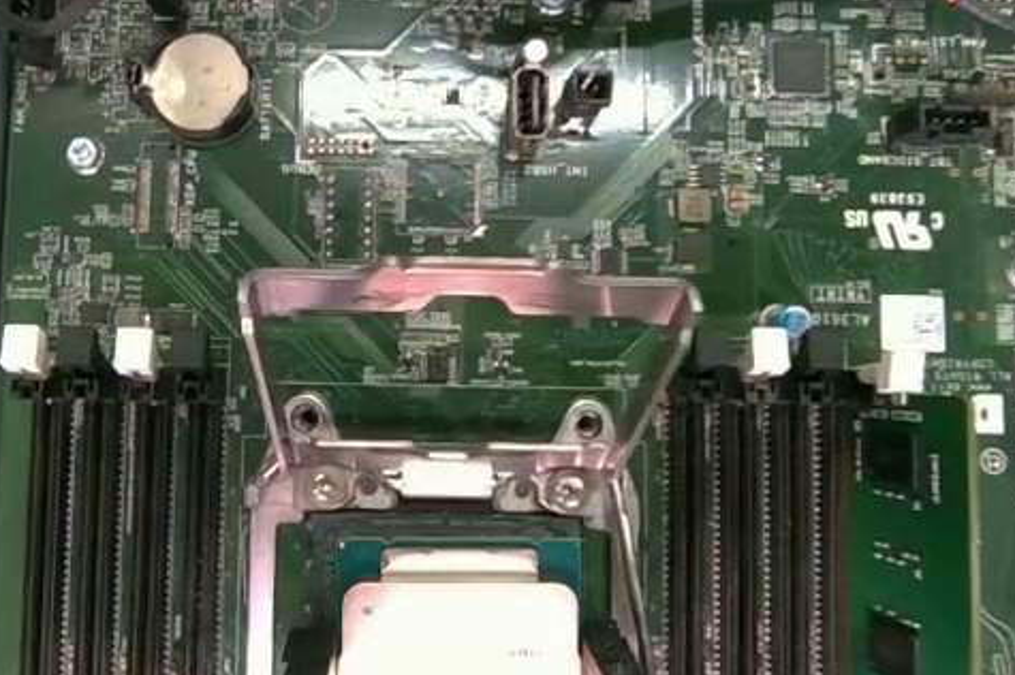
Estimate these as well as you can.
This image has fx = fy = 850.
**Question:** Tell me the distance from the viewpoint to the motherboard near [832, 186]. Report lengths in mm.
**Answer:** 173

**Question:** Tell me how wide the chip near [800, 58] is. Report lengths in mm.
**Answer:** 12

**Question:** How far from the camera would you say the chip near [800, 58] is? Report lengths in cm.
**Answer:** 17.4

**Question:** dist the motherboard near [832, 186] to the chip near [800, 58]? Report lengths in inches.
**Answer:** 1.1

